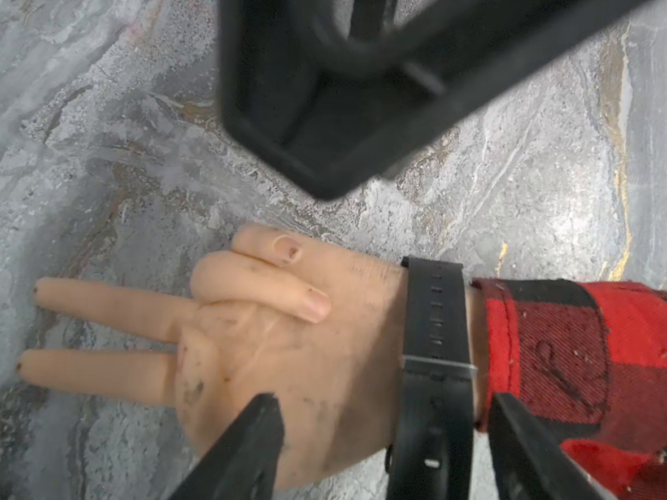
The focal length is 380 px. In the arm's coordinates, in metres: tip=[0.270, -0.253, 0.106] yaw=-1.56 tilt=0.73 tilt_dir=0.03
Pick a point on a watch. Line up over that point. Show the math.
Watch: pixel (430, 452)
Where the gripper would land: (387, 410)
Error right in the image ~ 0.011 m
Error up in the image ~ -0.009 m
Image right, in the arm's axes = (cos(yaw), sin(yaw)) = (cos(-1.56), sin(-1.56)) = (0.011, -1.000)
Image up, in the arm's axes = (-sin(yaw), cos(yaw)) = (1.000, 0.011)
Move = error right * image right + error up * image up = 0.011 * (0.011, -1.000) + (-0.009) * (1.000, 0.011) = (-0.009, -0.011) m
New position = tip + move = (0.270, -0.253) + (-0.009, -0.011) = (0.261, -0.264) m
Length of the move = sqrt((-0.009)**2 + (-0.011)**2) = 0.014 m
Lined up already (within 0.02 m)? 0.014 < 0.02, so yes
